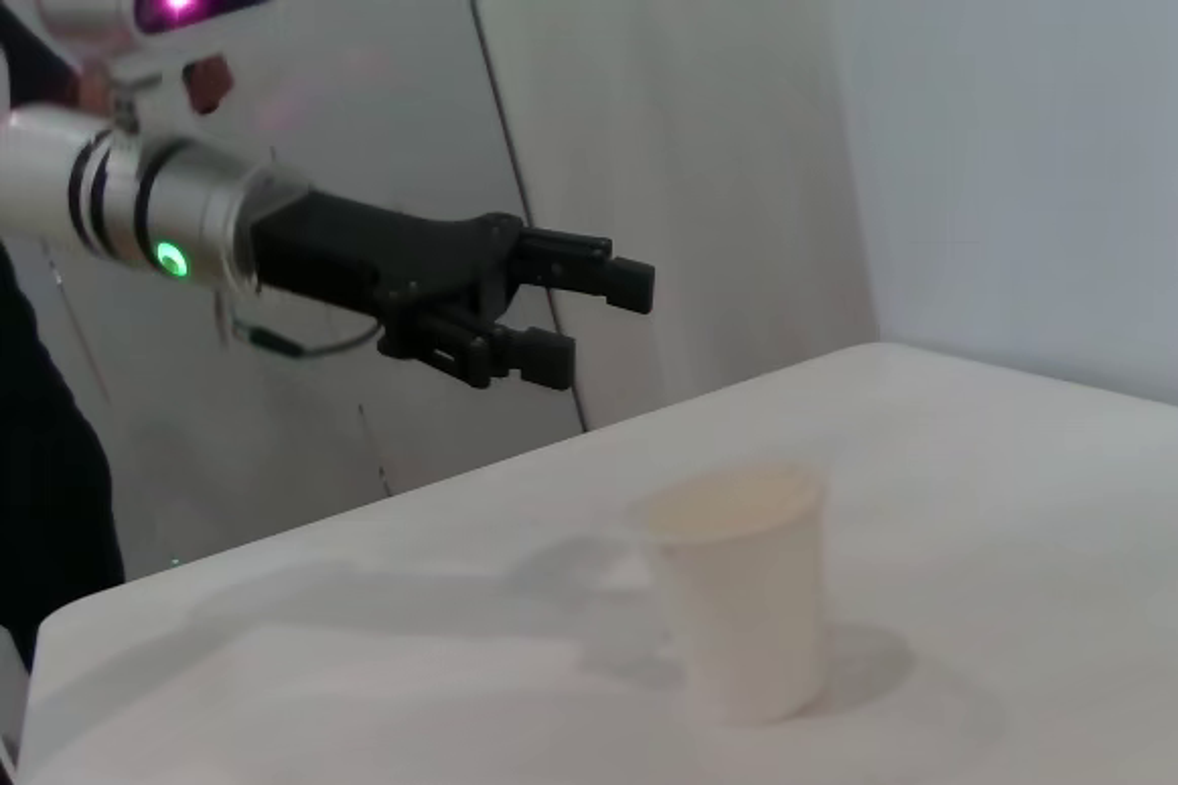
* **the cup seen at x=743, y=595 long side:** 9.4 cm
* **the cup seen at x=743, y=595 - width:** 5.7 cm
* **viewer distance to the cup seen at x=743, y=595:** 41.8 cm
